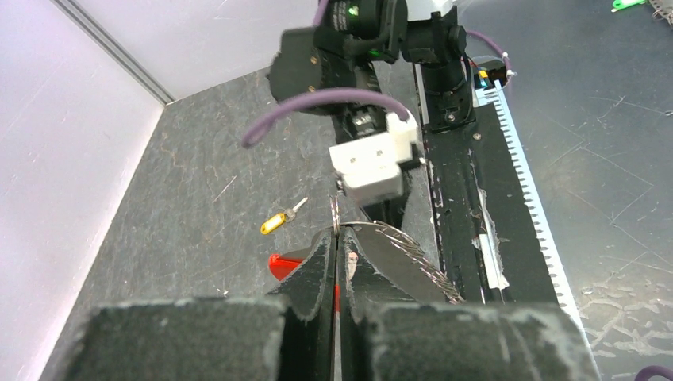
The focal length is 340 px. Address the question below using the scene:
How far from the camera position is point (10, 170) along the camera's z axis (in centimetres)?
64.3

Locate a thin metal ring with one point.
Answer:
(336, 213)

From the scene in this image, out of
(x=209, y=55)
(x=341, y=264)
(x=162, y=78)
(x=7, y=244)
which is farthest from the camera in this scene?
(x=162, y=78)

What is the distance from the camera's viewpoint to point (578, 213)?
0.40 m

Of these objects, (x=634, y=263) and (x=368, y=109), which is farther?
(x=634, y=263)

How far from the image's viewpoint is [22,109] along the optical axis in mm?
677

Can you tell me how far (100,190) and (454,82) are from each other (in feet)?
2.62

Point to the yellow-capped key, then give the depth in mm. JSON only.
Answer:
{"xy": [274, 224], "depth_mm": 569}

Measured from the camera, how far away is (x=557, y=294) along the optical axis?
1.193 feet

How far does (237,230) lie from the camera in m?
0.60

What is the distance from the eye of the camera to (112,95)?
864 millimetres

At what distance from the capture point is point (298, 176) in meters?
0.61

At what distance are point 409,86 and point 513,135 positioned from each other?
21.7 centimetres

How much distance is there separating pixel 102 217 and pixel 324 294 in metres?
0.88

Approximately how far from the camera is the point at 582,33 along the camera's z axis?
53.8 cm

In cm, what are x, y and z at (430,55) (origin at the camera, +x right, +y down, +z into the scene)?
(12.5, -19.3, 48.3)

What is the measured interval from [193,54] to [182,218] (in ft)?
1.56

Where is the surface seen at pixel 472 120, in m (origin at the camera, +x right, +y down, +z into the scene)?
(0.201, -0.110, 0.525)

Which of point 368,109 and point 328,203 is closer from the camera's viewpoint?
point 368,109
